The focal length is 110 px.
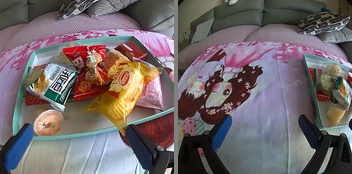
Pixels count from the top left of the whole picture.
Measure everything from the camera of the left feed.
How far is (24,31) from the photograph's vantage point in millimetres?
494

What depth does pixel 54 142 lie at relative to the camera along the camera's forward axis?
150 millimetres

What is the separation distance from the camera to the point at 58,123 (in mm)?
156

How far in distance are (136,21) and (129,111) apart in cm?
51.2

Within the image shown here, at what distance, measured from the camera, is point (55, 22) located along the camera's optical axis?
1.525 feet

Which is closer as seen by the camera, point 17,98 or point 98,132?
point 98,132

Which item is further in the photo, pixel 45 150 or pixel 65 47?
pixel 65 47

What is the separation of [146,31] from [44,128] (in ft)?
1.567

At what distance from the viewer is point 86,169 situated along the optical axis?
4.75 inches

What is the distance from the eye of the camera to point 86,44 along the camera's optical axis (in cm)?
28.7

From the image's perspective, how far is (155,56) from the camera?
262 millimetres

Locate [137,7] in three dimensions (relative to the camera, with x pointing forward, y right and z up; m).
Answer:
(0.413, 0.267, 0.402)

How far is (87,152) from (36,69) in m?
0.171

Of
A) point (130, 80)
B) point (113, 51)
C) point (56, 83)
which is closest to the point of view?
point (130, 80)

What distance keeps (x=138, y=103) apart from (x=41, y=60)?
0.856 ft

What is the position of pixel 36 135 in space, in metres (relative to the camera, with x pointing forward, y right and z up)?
(0.154, -0.081, -0.079)

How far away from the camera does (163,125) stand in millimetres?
148
